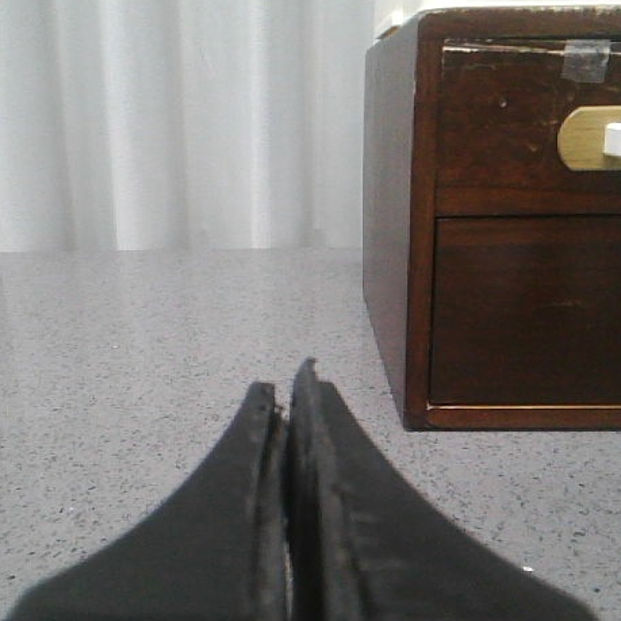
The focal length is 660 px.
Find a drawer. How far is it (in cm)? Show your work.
Pixel: (581, 309)
Endpoints: (578, 217), (578, 405)
Apparent size = 405 - 217 = 188 px
Real size ~ 10.0 cm
Depth = focal length * real size / apparent size = 660 * 10.0 / 188 = 35.1 cm
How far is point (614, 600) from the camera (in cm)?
23.7
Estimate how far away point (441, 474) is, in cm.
31.6
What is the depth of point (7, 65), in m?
0.72
